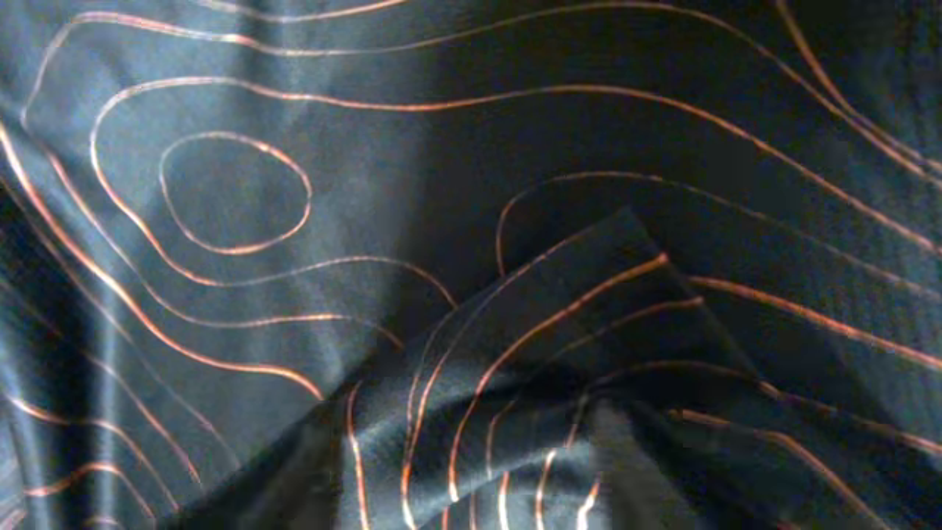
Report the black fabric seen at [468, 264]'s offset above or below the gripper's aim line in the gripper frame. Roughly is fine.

up by 0.03 meters

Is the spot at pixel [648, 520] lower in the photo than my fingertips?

yes

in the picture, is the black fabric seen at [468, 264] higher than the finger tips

yes

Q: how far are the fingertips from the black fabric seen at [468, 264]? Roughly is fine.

0.03 meters

